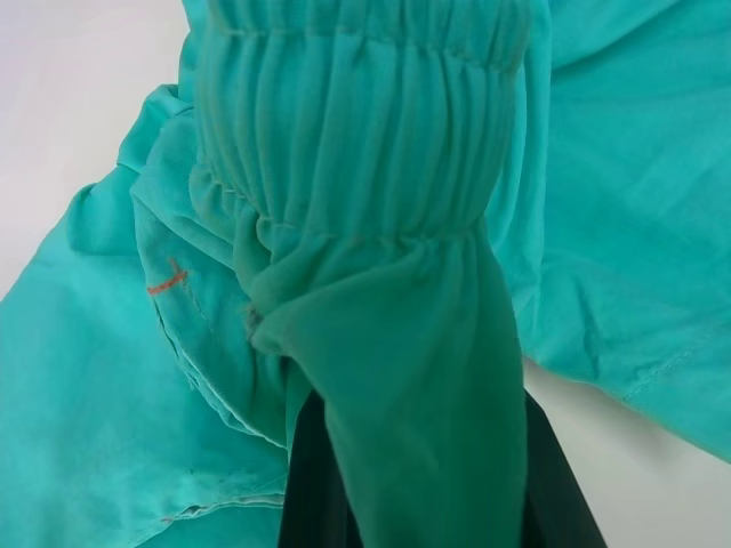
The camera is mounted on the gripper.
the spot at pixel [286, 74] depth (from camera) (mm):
69
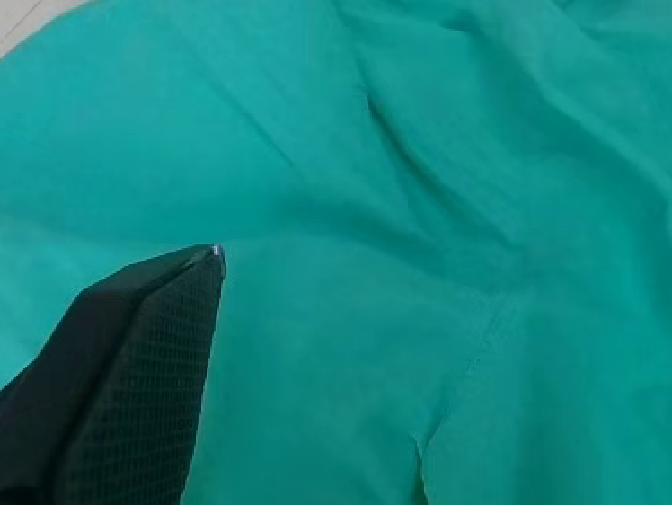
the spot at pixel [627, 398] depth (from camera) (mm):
170
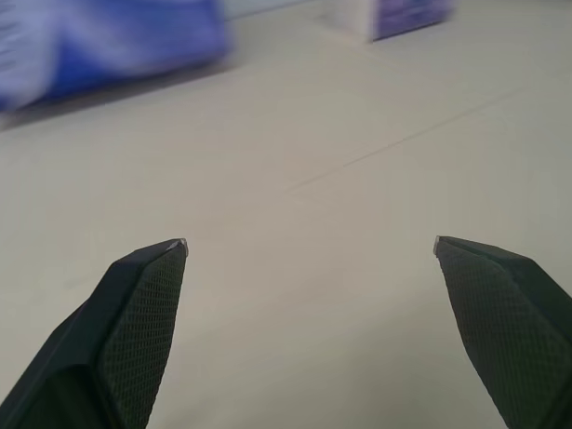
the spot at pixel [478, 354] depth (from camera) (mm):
81
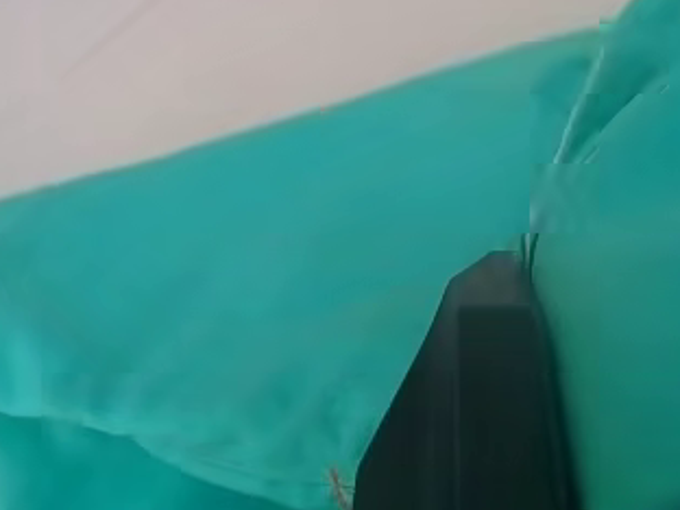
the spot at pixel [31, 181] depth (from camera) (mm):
221
